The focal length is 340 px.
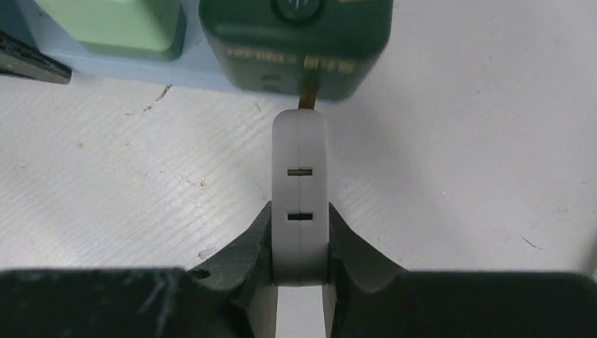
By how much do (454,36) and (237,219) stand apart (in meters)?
0.159

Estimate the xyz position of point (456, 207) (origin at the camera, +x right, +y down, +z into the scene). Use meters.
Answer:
(0.092, 0.023, 0.198)

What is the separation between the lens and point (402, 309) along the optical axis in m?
0.041

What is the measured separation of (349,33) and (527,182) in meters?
0.166

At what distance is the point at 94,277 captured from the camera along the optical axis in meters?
0.033

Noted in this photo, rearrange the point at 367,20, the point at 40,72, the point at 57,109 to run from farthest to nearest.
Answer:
the point at 57,109 > the point at 40,72 > the point at 367,20

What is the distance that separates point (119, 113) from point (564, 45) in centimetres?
25.0

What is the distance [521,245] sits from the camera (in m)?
0.202

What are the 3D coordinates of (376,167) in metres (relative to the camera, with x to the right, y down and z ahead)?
(0.044, -0.001, 0.194)

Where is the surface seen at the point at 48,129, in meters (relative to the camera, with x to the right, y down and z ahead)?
(-0.140, -0.022, 0.190)

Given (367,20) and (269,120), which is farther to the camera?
(269,120)

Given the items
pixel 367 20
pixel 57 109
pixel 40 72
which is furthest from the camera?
pixel 57 109

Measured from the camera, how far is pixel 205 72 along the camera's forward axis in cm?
16.0

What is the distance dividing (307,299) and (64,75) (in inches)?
7.15

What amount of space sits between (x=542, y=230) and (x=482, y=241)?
37 mm

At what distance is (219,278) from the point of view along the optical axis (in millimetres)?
69

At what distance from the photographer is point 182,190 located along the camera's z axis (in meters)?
0.196

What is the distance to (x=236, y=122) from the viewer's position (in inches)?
7.46

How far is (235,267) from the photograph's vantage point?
79 millimetres

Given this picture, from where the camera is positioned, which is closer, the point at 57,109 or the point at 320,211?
the point at 320,211

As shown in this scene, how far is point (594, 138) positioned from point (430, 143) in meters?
0.096

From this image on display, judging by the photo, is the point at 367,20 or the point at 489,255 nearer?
the point at 367,20

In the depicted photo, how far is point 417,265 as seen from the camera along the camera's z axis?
20.4 cm
